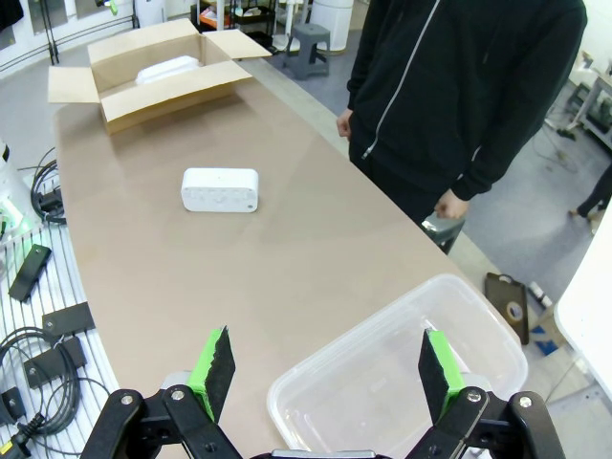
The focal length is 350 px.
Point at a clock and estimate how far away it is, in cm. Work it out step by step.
Location: (221, 189)
Edge pixels: (181, 189), (258, 191)
Apparent span = √((258 - 181)² + (191 - 189)²) = 77 px
True span ≈ 13.6 cm
Distance from the camera = focal length × true span / apparent span = 350 × 13.6 / 77 = 61.8 cm
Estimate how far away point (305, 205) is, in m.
0.665
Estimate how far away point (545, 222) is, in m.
2.127
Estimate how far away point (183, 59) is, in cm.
83.0
